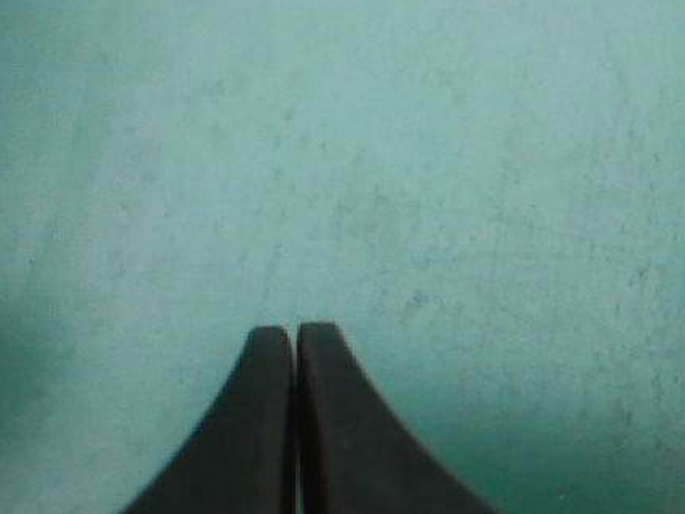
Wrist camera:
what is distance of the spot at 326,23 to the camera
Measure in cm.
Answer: 27.4
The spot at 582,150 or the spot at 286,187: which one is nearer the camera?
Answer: spot at 286,187
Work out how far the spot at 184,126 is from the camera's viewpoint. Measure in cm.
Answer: 24.1
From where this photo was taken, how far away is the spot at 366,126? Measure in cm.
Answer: 28.0
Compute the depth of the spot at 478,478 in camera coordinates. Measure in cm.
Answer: 29.4
